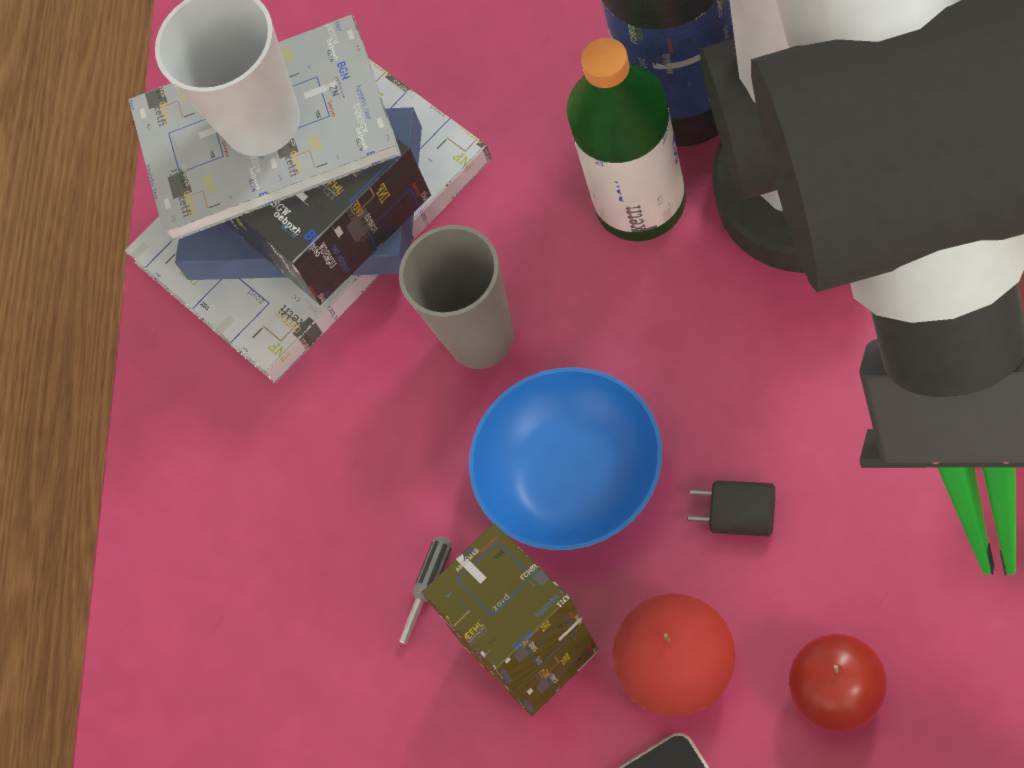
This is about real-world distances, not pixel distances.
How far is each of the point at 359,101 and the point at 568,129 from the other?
0.625 feet

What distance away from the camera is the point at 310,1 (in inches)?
59.58

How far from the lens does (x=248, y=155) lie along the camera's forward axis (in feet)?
4.27

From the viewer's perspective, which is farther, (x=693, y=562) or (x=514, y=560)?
(x=693, y=562)

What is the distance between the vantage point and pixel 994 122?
0.76 m

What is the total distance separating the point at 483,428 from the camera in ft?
4.25

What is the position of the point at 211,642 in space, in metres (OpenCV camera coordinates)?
(-0.211, 0.182, 1.307)

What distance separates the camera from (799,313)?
132.3 centimetres

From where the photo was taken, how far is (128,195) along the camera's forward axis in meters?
2.28

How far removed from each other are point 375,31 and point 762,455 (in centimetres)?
48.1

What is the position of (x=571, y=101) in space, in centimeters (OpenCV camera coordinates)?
(4.0, -19.1, 126.0)

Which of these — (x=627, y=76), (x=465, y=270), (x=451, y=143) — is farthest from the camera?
(x=451, y=143)

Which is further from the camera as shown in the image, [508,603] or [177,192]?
[177,192]

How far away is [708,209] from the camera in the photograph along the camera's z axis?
4.495ft

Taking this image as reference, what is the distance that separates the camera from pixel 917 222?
0.78 metres

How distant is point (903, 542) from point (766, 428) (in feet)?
0.41

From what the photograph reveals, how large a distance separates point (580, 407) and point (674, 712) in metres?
0.24
